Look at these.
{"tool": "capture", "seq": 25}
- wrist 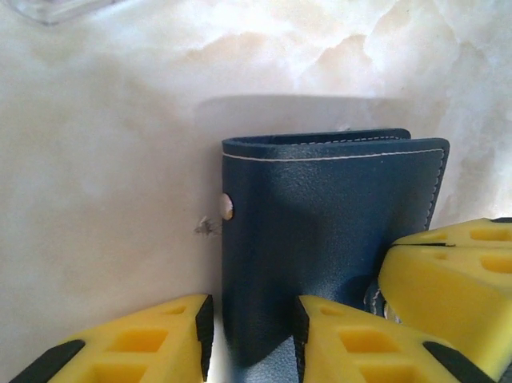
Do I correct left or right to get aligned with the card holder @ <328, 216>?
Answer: Right
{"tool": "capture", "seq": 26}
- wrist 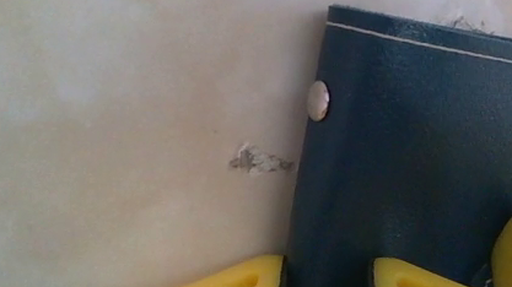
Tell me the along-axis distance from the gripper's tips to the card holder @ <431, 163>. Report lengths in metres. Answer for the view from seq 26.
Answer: 0.005 m
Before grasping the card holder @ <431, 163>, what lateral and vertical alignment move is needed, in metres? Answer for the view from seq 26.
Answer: Right 0.019 m / up 0.024 m
